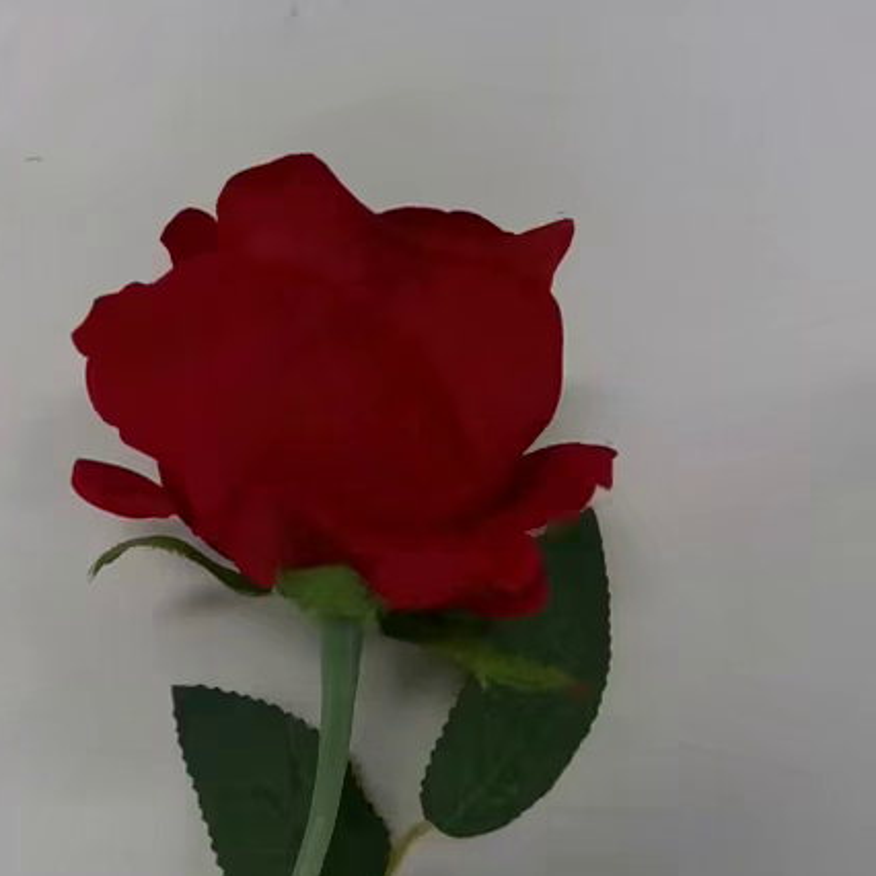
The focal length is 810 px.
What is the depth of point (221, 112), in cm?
17.7
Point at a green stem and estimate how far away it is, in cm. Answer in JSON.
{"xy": [340, 646], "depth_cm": 14.6}
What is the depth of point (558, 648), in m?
0.18
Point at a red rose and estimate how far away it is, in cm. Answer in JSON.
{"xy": [290, 371], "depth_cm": 11.4}
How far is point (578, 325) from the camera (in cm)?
18.4
